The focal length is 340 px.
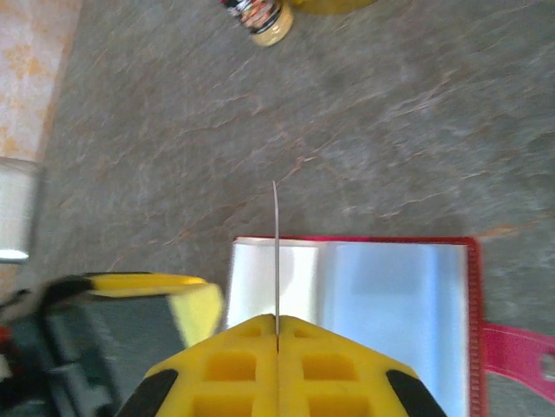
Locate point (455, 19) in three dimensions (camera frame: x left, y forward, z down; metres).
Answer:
(-0.107, 0.205, -0.113)

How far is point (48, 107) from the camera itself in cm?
57.4

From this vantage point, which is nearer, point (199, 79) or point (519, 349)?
point (519, 349)

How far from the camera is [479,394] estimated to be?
0.156 meters

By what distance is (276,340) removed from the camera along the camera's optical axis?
0.076m

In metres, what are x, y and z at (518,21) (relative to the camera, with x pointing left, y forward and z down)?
(-0.131, 0.186, -0.102)

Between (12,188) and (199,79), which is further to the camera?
(199,79)

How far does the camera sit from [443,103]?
0.198 metres

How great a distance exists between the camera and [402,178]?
20.2cm

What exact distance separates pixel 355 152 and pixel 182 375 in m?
0.185

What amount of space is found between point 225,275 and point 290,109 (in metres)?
0.137

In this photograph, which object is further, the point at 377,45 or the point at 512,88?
the point at 377,45

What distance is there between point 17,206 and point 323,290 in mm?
157

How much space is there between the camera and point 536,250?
159mm

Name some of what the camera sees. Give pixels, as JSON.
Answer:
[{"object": "card", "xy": [276, 252]}]

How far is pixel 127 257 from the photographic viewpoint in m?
0.331

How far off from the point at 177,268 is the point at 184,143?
4.59 inches

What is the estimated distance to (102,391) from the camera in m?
0.141
